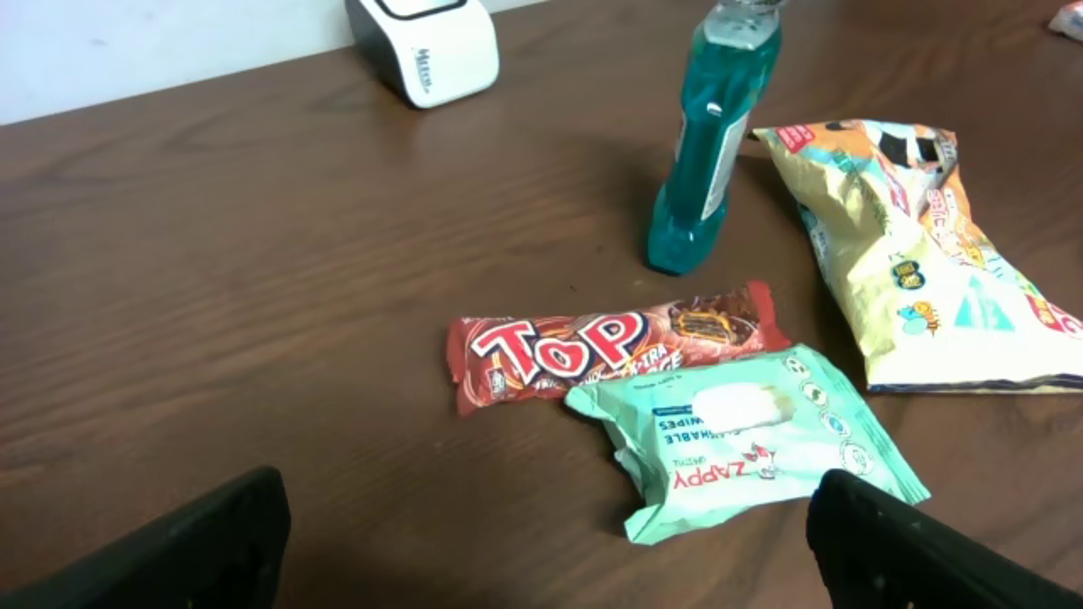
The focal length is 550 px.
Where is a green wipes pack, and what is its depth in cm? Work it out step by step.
Location: (731, 432)
Edge pixels: (734, 362), (756, 504)
Size in pixels = √((756 - 734)² + (504 - 362)²) = 144 px
Physical size ≈ 6.2 cm
Depth = focal length × physical size / size in pixels = 550 × 6.2 / 144 = 23.7 cm
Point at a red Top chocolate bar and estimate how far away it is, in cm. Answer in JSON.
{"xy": [516, 357], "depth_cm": 25.6}
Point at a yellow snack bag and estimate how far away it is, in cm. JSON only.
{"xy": [960, 330], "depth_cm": 24.3}
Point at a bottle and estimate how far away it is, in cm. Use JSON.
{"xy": [738, 34], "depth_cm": 23.2}
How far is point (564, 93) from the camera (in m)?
0.47
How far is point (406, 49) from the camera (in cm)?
40.8
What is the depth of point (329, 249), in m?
0.33
